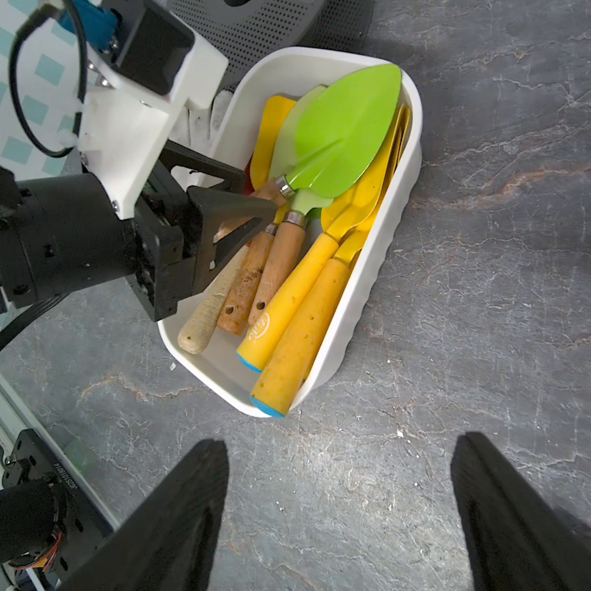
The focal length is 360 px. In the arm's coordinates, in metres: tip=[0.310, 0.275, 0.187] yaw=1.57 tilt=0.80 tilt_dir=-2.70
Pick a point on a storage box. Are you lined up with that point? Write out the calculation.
Storage box: pixel (292, 69)
Where the gripper would land if lowered straight down: (443, 400)
Error right in the picture ~ -0.093 m
Error up in the picture ~ 0.238 m
Picture right, in the arm's axes = (cos(yaw), sin(yaw)) = (cos(1.57), sin(1.57)) = (0.001, 1.000)
Picture up, in the arm's axes = (-sin(yaw), cos(yaw)) = (-1.000, 0.001)
Move = error right * picture right + error up * picture up = -0.093 * (0.001, 1.000) + 0.238 * (-1.000, 0.001) = (-0.238, -0.093) m
Goal = tip + move = (0.310, 0.275) + (-0.238, -0.093) = (0.072, 0.182) m
Length of the move = sqrt((-0.238)**2 + (-0.093)**2) = 0.256 m
Lined up (within 0.02 m)? 0.256 >= 0.02, so no
